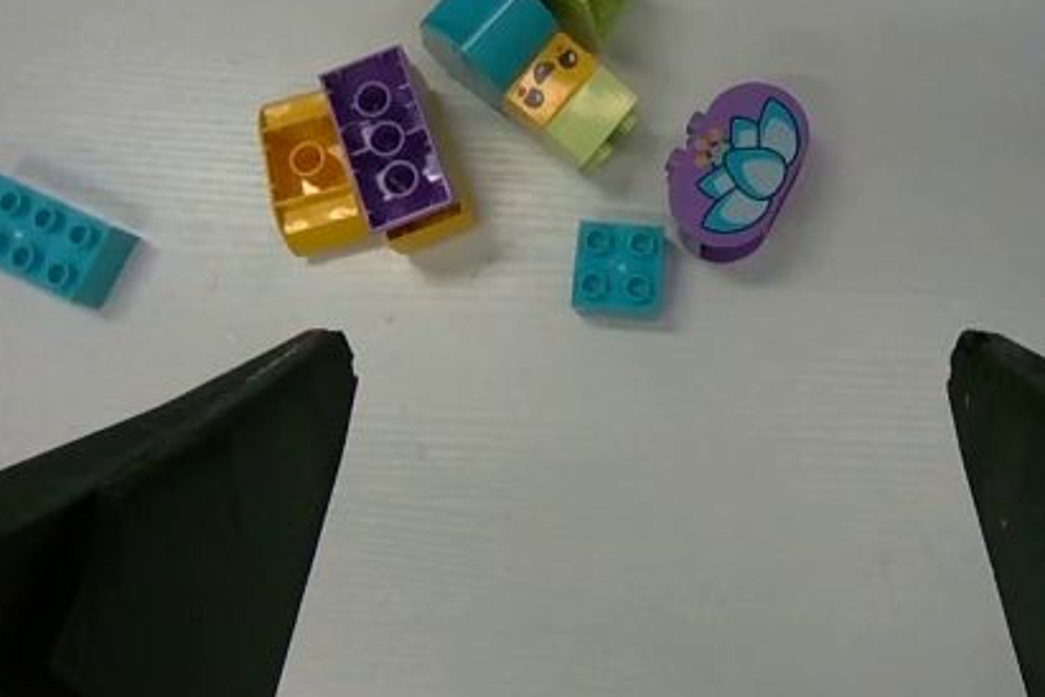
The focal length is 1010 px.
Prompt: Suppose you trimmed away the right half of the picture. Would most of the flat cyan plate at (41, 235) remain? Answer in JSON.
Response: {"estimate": "yes"}

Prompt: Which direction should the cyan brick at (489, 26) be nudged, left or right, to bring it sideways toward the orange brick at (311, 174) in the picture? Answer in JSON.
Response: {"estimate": "left"}

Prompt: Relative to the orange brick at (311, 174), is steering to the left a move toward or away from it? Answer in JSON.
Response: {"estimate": "toward"}

